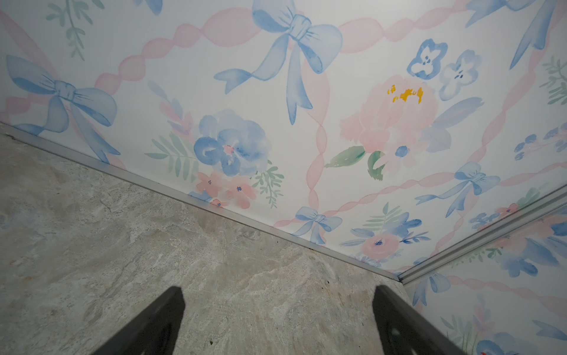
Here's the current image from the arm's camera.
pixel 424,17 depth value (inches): 11.8
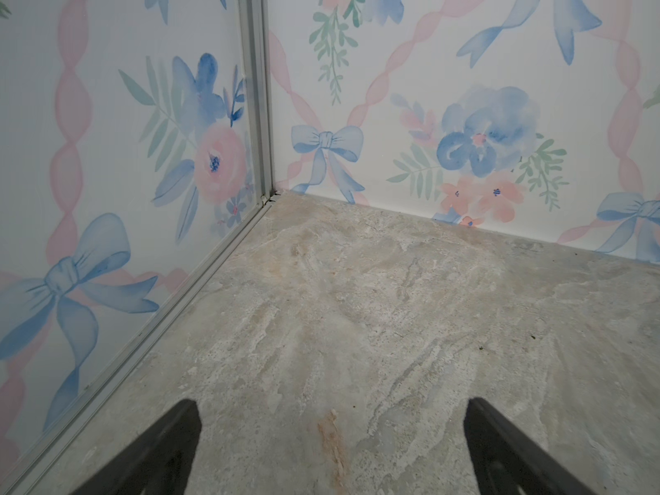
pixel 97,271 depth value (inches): 11.4
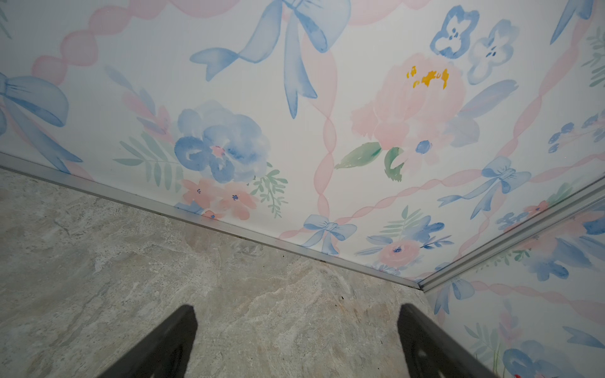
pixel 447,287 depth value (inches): 28.7
